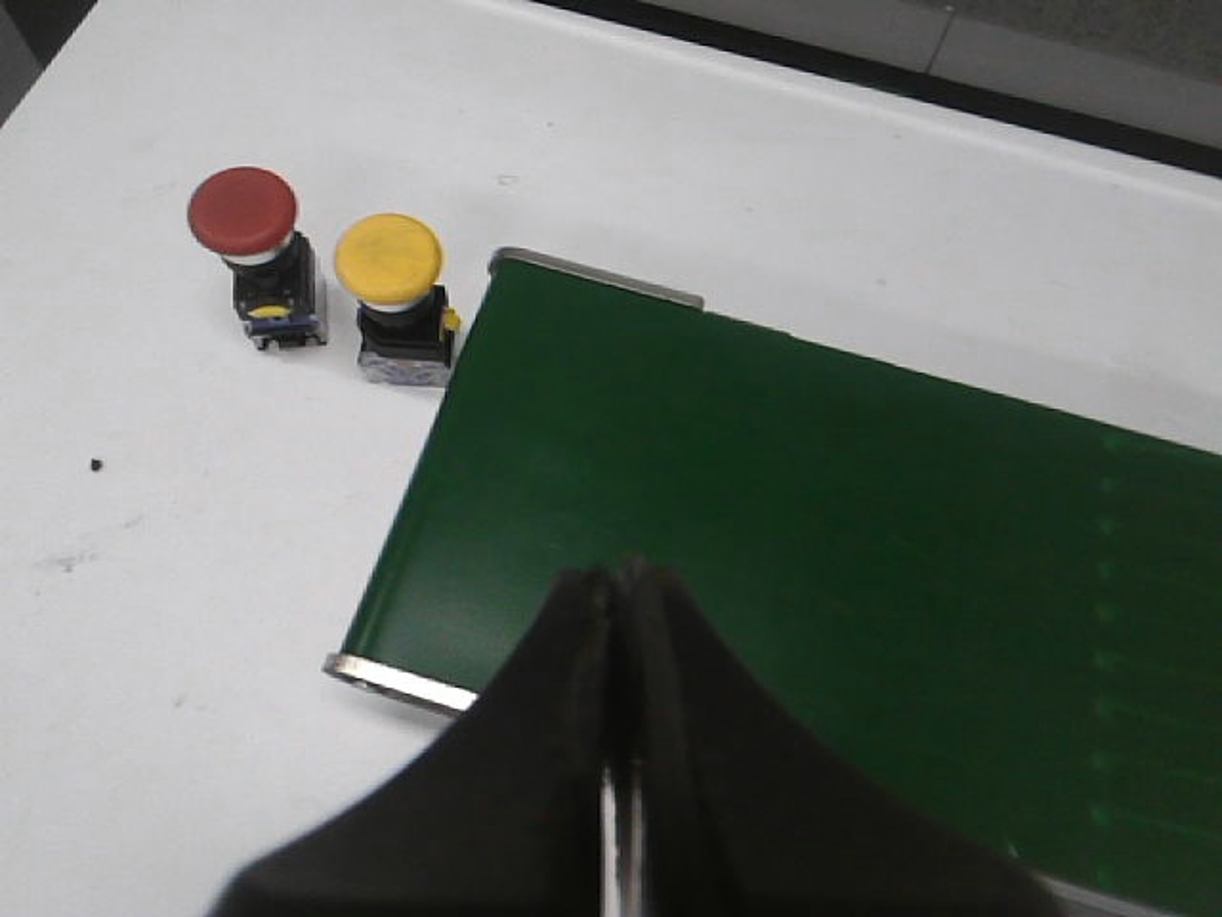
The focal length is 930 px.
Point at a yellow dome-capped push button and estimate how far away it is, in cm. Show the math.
Pixel: (388, 256)
Opposite edges: (335, 260), (442, 260)
Span in the image = 442 - 335 = 107 px
Actual span ≈ 3.7 cm
Distance = focal length · actual span / span in the image = 930 · 3.7 / 107 = 32.2 cm
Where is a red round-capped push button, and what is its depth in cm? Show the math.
Pixel: (243, 211)
Opposite edges: (189, 211), (296, 211)
Span in the image = 296 - 189 = 107 px
Actual span ≈ 3.7 cm
Distance = focal length · actual span / span in the image = 930 · 3.7 / 107 = 32.2 cm
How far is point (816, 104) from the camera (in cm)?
48.1
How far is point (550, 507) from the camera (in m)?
0.304
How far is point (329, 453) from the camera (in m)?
0.381
